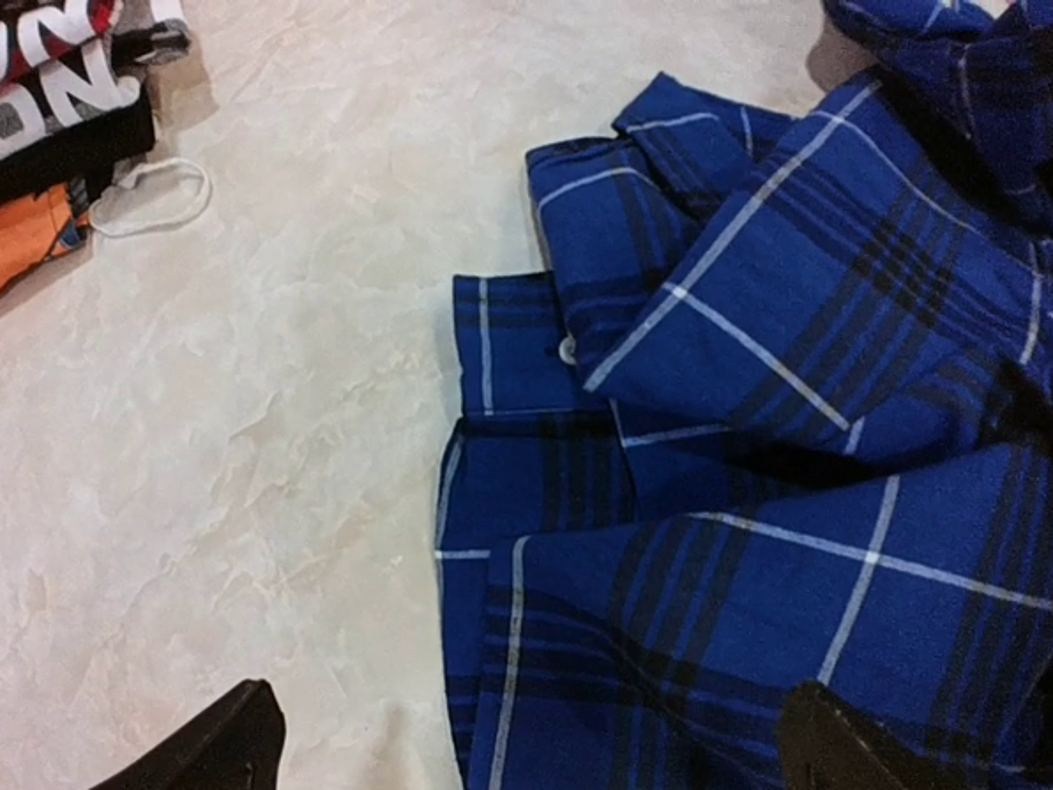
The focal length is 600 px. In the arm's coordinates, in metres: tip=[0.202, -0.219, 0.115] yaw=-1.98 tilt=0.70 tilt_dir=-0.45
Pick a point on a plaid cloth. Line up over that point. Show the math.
Plaid cloth: at (856, 502)
Where the gripper would land: (516, 652)
Error right in the image ≈ 0.095 m
Error up in the image ≈ 0.043 m
Image right, in the arm's axes = (cos(yaw), sin(yaw)) = (cos(-1.98), sin(-1.98)) = (-0.398, -0.917)
Image up, in the arm's axes = (-sin(yaw), cos(yaw)) = (0.917, -0.398)
Move = error right × image right + error up × image up = 0.095 × (-0.398, -0.917) + 0.043 × (0.917, -0.398) = (0.002, -0.104) m
Goal = tip + move = (0.202, -0.219) + (0.002, -0.104) = (0.204, -0.323) m
Length of the move = √(0.002² + (-0.104)²) = 0.104 m
Lined up before moving (within 0.02 m)? 0.104 ≥ 0.02, so no
